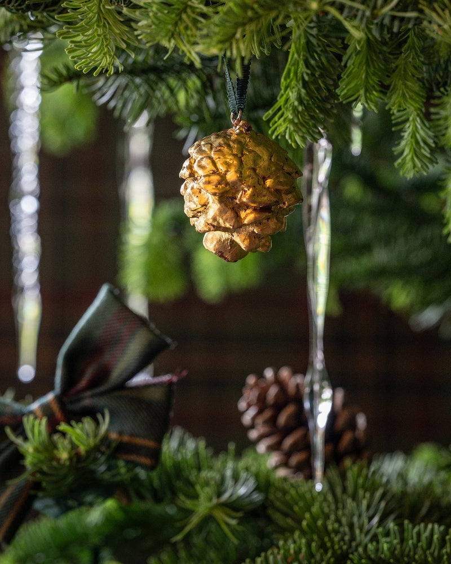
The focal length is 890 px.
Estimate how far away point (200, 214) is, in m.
0.317
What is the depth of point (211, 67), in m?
0.383
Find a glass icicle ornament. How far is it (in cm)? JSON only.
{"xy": [316, 295], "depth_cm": 40.8}
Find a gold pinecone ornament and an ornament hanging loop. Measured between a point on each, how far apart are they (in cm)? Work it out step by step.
Gold pinecone ornament: at (238, 190), depth: about 31.0 cm
Ornament hanging loop: at (237, 91), depth: about 31.6 cm
Difference across the image: about 3.6 cm
Depth difference = 31.6 - 31.0 = 0.6 cm
Total distance = sqrt(difference across the image^2 + depth difference^2) = sqrt(3.6^2 + 0.6^2) = 3.6 cm
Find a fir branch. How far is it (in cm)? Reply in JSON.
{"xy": [411, 106], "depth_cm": 32.0}
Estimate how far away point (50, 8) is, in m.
0.345
